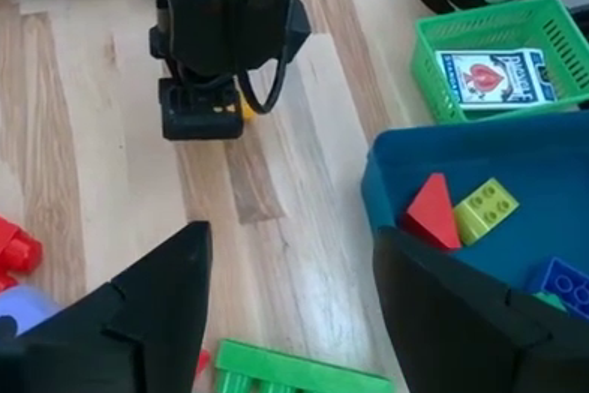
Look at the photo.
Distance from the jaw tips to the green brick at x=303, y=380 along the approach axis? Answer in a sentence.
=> The axial distance from the jaws to the green brick at x=303, y=380 is 17.2 centimetres.
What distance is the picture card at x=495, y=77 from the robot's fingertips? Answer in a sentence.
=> Right now, the picture card at x=495, y=77 is 43.4 centimetres from the gripper tips.
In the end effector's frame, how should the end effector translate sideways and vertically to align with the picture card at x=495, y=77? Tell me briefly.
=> Shift 22.7 centimetres right and 3.3 centimetres down.
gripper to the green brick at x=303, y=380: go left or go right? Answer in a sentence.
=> To center on the green brick at x=303, y=380, the arm must translate right.
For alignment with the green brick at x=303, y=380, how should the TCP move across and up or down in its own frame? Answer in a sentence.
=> It's 2.9 centimetres right and 21.2 centimetres down in the gripper's frame.
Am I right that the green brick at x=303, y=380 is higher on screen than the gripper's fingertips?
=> No.
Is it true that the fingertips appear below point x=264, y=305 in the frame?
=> No.
